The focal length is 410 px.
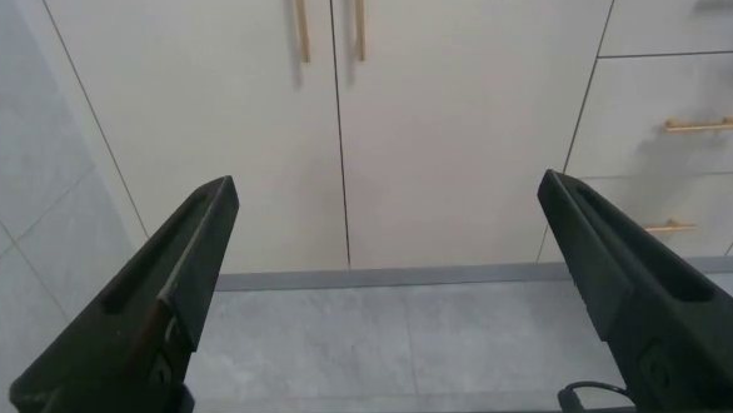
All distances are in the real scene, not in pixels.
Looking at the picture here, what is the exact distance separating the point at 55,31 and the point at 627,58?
882 millimetres

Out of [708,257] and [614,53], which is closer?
[614,53]

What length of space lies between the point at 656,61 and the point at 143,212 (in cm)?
95.3

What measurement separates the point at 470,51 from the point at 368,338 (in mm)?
640

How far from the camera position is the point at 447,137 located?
2.430ft

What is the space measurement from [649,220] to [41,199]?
1135 mm

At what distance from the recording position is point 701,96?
0.72 m

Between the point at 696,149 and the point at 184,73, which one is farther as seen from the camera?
the point at 696,149

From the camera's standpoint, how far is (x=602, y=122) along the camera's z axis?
738mm

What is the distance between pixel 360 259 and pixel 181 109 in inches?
18.58

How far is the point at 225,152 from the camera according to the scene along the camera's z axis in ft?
2.40

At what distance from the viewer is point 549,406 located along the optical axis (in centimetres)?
81.8

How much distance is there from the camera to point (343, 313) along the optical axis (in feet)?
3.25

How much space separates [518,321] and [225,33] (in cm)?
85.2

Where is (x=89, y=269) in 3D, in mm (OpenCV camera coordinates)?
(-479, 109, 702)

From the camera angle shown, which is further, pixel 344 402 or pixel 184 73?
pixel 344 402

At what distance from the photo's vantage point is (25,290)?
57.0cm

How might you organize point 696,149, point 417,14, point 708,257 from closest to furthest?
point 417,14, point 696,149, point 708,257

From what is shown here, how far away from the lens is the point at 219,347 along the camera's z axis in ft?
3.04

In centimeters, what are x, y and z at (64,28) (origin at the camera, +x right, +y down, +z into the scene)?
(-44.0, -26.0, 59.0)

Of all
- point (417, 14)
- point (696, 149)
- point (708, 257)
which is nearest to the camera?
point (417, 14)

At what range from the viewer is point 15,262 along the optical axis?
556mm

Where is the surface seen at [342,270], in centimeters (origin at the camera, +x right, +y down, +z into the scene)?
(-5.5, 14.7, 94.2)
